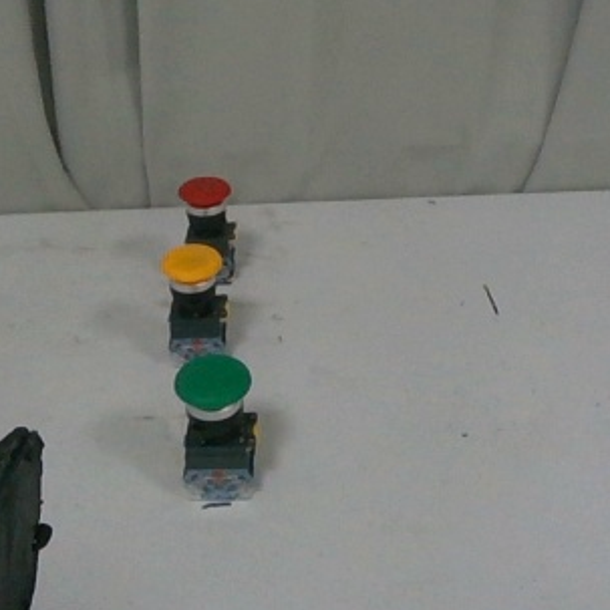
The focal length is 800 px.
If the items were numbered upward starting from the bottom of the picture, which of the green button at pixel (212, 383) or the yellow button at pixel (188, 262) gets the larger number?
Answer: The yellow button
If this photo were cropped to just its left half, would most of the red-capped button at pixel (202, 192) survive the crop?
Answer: Yes
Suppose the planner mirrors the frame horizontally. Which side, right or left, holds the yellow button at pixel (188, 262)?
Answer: Right
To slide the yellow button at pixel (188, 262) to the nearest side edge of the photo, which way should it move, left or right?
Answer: Left
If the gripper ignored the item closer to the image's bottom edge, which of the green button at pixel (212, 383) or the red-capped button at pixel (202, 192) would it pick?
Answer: The red-capped button
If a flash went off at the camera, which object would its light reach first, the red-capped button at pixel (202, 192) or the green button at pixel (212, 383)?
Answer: The green button
